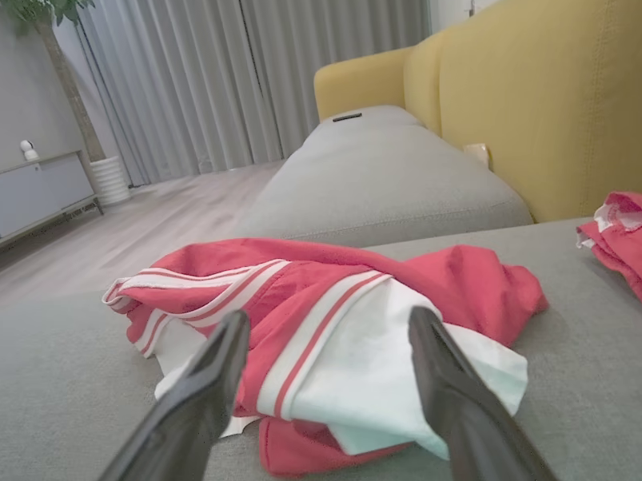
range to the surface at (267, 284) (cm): 26.4
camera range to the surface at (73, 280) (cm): 180.0
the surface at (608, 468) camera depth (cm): 16.7
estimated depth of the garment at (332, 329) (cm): 21.6
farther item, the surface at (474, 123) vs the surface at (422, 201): surface at (474, 123)
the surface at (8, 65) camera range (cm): 291.4
